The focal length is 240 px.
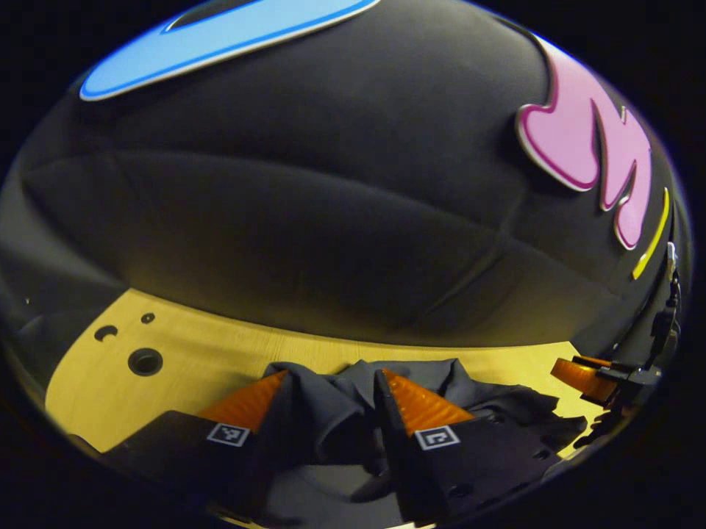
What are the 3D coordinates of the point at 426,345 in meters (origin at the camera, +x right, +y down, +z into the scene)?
(0.116, 0.143, 0.337)

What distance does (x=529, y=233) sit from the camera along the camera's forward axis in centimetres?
16.4

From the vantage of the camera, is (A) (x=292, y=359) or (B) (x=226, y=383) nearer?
(B) (x=226, y=383)

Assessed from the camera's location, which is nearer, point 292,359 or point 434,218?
point 434,218

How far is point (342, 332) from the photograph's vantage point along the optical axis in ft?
0.965

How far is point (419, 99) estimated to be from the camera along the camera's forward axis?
10.0 cm

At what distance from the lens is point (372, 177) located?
0.137 m

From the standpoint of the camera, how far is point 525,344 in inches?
15.25

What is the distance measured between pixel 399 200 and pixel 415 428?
146mm

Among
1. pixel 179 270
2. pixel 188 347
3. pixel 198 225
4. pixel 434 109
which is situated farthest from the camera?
pixel 188 347

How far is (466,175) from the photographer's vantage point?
0.134 meters

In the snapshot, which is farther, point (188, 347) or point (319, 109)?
point (188, 347)

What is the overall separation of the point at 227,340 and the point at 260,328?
54mm

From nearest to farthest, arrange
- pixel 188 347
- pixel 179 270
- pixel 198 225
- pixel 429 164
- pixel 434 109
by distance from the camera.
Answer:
pixel 434 109, pixel 429 164, pixel 198 225, pixel 179 270, pixel 188 347

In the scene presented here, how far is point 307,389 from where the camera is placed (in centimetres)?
13.6

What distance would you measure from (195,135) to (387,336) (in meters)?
0.320

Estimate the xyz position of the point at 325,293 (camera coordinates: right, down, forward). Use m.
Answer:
(-0.026, 0.031, 0.221)

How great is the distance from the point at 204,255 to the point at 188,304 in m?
0.134

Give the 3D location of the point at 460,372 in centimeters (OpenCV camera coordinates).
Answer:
(16.9, 18.8, 30.4)

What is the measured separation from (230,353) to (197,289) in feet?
0.363

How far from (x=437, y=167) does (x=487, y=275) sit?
0.133 meters

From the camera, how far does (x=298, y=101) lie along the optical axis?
0.100 metres

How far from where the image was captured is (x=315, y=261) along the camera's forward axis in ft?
0.614
